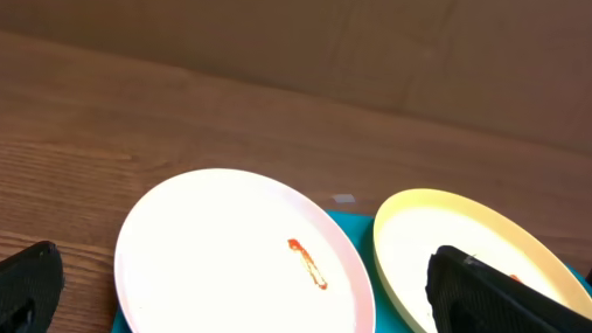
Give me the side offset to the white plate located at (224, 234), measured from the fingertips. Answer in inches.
0.7 in left

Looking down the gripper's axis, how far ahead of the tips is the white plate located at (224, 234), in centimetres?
around 16.4 cm

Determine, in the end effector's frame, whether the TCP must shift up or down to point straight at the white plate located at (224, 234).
down

